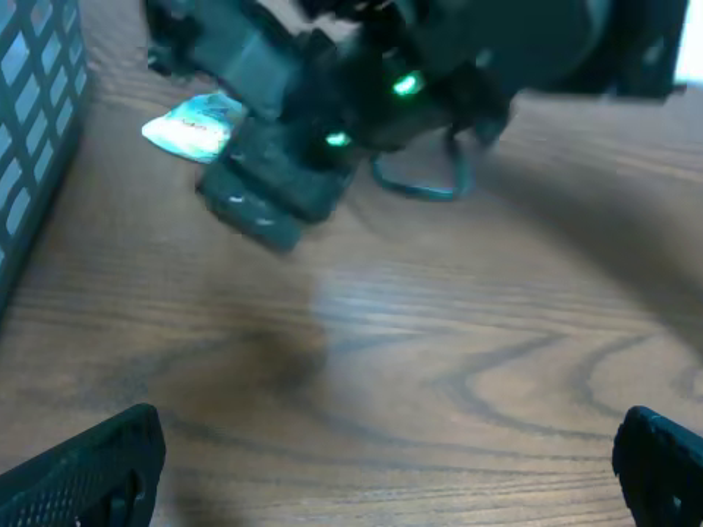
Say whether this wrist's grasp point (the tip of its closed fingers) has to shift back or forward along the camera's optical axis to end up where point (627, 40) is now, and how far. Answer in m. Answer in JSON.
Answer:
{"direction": "forward", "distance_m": 0.039}

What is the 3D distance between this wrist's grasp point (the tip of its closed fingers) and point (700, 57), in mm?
143

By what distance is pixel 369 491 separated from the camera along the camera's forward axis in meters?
0.267

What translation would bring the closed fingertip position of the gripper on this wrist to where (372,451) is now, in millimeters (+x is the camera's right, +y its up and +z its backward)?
(7, -77, -183)

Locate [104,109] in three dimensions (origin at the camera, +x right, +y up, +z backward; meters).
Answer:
(-0.181, 0.114, -0.363)

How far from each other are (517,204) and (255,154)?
0.810 ft

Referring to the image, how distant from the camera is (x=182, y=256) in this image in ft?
1.033

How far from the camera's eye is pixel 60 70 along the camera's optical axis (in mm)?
272

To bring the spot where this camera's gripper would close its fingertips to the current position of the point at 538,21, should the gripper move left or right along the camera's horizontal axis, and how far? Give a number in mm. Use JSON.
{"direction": "right", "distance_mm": 47}

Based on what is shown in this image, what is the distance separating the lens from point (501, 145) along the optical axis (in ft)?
1.442

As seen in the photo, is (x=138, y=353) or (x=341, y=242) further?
(x=341, y=242)

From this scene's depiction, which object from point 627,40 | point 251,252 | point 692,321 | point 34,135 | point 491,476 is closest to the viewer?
point 627,40

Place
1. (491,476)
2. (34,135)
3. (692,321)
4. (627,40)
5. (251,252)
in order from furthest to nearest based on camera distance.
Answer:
1. (692,321)
2. (251,252)
3. (491,476)
4. (34,135)
5. (627,40)

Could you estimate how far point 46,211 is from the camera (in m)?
0.310

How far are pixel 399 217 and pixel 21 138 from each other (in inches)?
9.32

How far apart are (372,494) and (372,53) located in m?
0.227

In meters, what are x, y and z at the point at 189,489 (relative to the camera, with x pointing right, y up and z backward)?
(-0.083, -0.117, -0.250)

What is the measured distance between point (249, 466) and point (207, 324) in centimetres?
8.7

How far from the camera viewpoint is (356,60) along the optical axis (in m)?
0.186

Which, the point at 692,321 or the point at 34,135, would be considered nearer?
the point at 34,135

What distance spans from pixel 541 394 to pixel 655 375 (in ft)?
0.342

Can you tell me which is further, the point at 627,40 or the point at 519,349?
the point at 519,349

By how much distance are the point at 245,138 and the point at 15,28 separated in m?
0.104

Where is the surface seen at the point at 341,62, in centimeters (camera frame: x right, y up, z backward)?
(-0.4, 8.2, -19.5)

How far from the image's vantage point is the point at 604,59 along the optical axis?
0.140 meters

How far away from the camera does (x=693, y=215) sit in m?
0.447

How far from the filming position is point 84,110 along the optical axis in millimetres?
329
